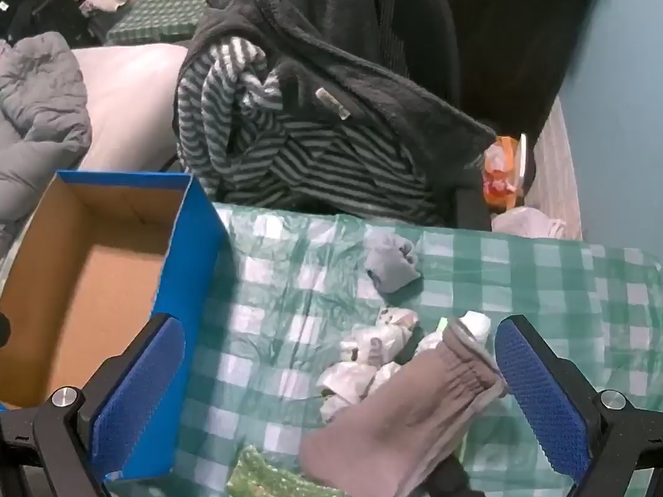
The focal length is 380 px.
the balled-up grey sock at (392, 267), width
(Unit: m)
The balled-up grey sock at (392, 267): about 0.057m.
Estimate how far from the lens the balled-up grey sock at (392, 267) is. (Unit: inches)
Somewhere near 14.8in.
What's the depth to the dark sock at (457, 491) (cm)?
Depth: 25.3cm.
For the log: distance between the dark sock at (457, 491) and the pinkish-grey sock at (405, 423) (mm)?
I get 87mm.
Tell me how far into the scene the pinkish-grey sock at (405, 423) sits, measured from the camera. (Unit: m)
Estimated at 0.275m.
